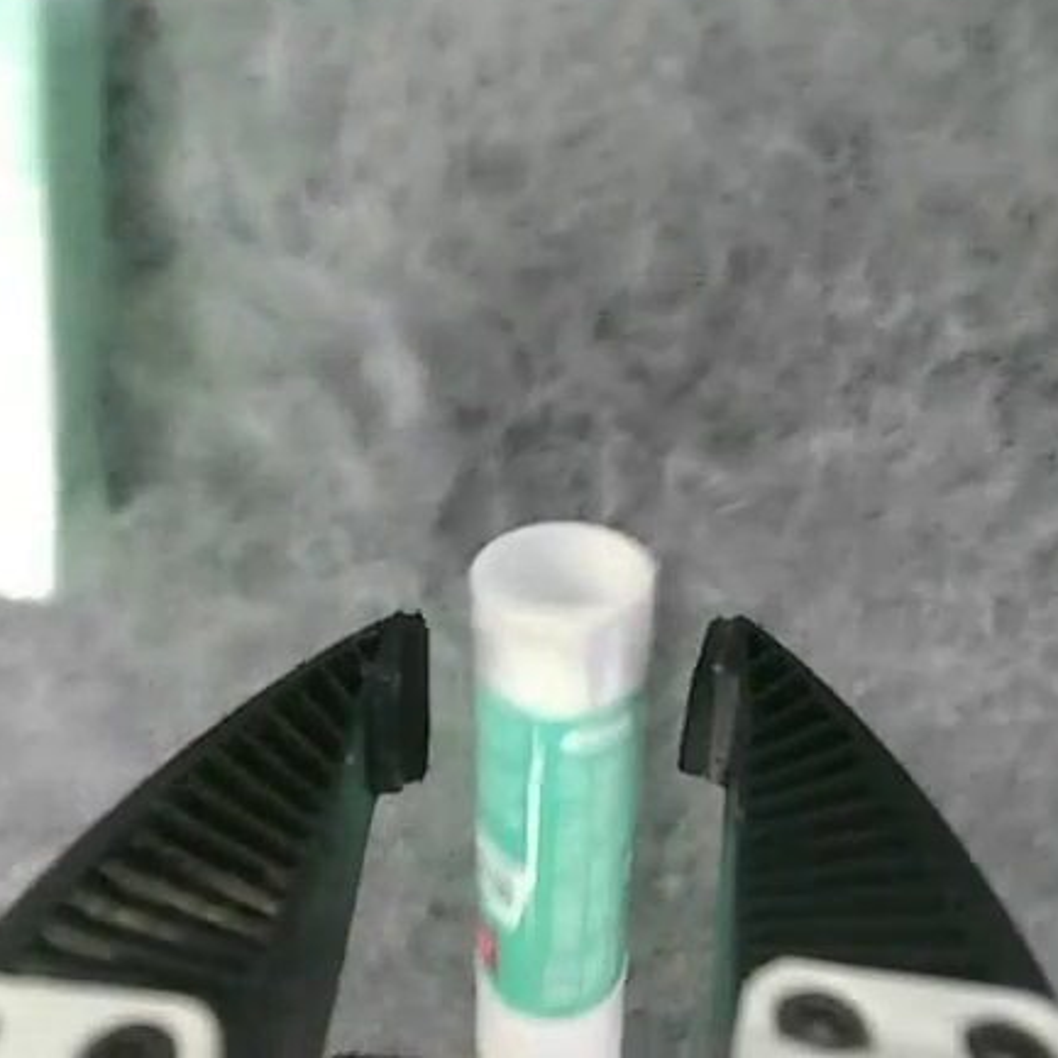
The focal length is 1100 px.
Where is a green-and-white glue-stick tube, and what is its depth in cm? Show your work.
Location: (558, 790)
Endpoints: (477, 789), (636, 789)
Apparent span = 636 - 477 = 159 px
Physical span ≈ 1.9 cm
Distance = focal length * physical span / apparent span = 1100 * 1.9 / 159 = 13.1 cm
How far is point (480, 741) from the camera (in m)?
0.132
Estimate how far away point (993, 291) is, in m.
0.119
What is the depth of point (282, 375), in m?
0.124
